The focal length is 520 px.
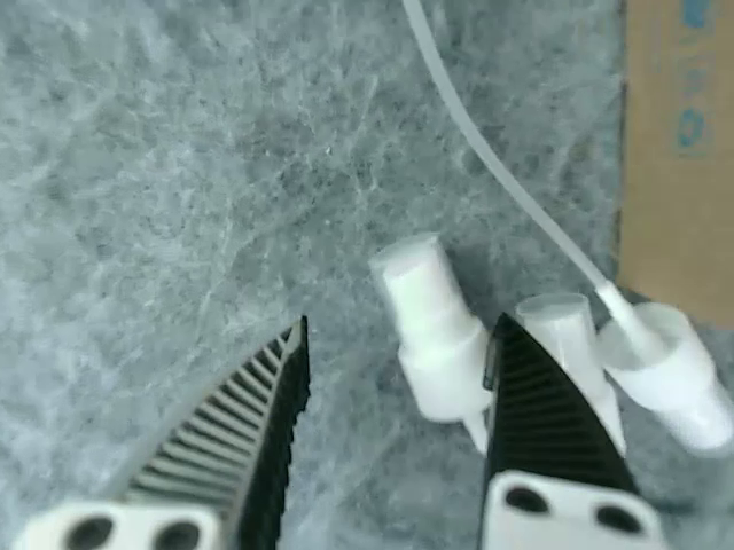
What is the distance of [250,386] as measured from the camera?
10.7 cm

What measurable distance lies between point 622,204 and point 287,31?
0.312 feet

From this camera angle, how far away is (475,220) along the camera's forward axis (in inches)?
5.37

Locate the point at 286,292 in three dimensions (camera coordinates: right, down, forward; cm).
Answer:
(-2.1, 0.4, 13.7)

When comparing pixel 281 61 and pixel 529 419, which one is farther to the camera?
pixel 281 61

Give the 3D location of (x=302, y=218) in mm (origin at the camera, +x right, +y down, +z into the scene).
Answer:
(-17, -16, 134)

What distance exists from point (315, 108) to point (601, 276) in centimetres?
8.5

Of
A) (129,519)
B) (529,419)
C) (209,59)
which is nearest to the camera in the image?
(129,519)

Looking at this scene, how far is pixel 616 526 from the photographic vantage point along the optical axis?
71mm

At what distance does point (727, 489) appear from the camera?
0.150 m

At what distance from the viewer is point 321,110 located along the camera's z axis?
0.430 ft

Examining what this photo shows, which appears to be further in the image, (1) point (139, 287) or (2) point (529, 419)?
(1) point (139, 287)

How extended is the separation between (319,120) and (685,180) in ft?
0.275

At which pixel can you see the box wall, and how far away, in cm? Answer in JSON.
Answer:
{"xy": [676, 149], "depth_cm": 11.0}

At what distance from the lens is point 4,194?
5.14 inches

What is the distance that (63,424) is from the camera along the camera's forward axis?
13.9cm

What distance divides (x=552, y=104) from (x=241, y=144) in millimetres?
80

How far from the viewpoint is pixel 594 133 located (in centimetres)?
13.4
